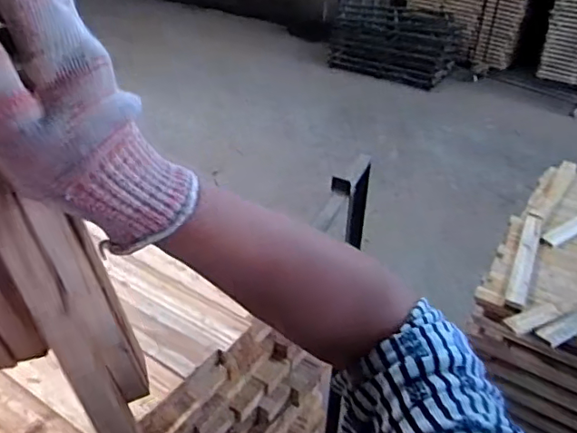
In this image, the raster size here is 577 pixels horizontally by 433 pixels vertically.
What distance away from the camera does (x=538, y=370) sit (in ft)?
4.956

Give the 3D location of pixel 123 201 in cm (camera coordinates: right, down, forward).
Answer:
(-8.0, -0.7, 27.2)

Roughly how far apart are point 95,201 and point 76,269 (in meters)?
0.076

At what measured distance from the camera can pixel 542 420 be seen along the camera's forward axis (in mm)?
1576

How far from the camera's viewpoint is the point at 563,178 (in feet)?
6.468

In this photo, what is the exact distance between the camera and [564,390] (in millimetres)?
1482

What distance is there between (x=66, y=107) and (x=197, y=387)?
0.318 meters

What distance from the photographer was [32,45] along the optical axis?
0.246 m

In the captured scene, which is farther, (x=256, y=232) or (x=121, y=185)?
(x=256, y=232)

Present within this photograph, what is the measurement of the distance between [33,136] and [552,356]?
1525 millimetres

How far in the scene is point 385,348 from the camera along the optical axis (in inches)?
13.83

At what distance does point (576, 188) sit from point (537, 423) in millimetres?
861

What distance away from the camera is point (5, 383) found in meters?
0.482

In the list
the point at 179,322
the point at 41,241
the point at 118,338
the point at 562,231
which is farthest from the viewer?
the point at 562,231

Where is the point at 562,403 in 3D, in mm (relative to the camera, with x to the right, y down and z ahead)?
(764, 520, 1504)

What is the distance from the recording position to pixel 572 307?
56.43 inches

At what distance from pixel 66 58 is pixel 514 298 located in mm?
1481

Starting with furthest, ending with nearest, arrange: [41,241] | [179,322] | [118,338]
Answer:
[179,322] > [118,338] > [41,241]

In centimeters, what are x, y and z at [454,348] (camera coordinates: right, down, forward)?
(10.7, 8.5, 35.0)

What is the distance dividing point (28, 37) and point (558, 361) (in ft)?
5.078

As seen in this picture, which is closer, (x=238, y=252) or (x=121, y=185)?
(x=121, y=185)

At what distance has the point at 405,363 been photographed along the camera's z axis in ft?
1.127
